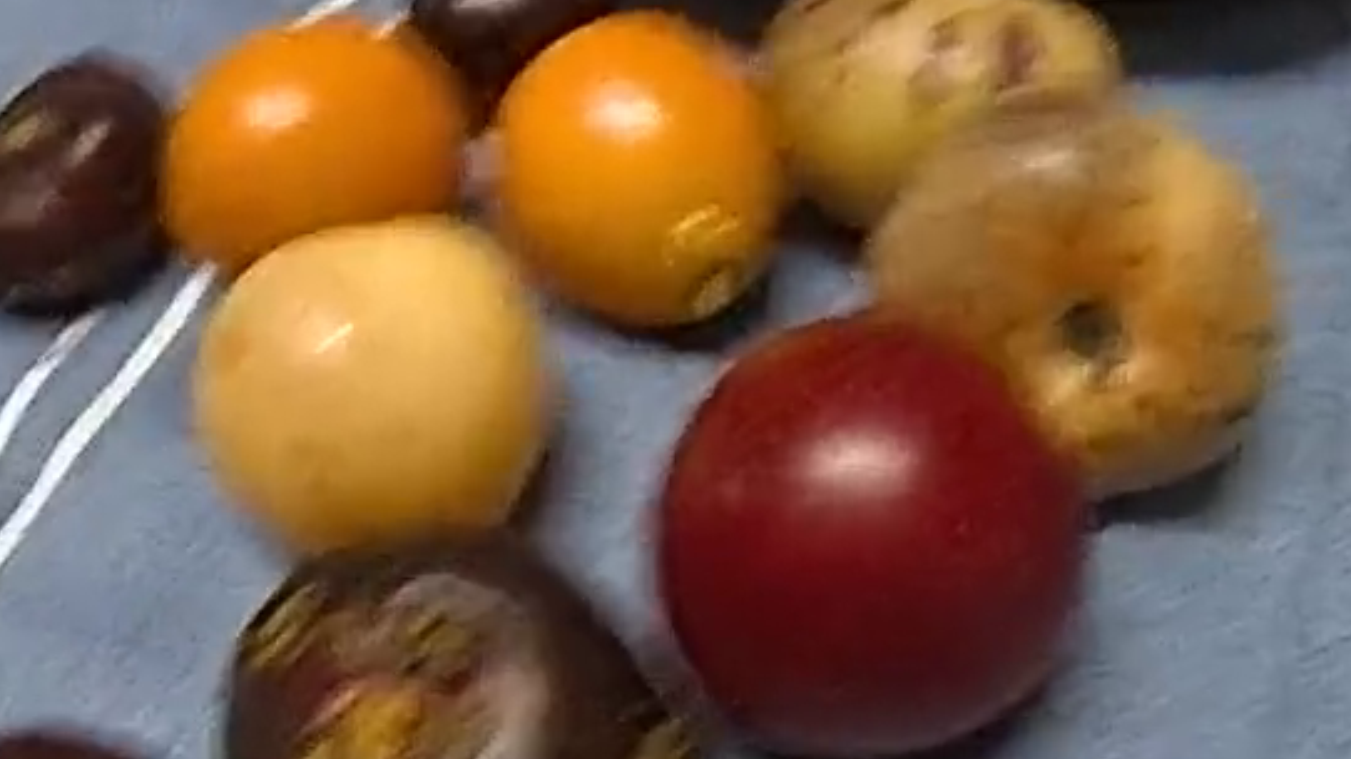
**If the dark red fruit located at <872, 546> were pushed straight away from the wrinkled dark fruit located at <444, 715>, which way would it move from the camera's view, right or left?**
Right

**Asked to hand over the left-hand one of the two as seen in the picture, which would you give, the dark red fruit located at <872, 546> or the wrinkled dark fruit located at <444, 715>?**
The wrinkled dark fruit

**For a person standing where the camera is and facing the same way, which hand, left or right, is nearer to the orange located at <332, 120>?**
Left

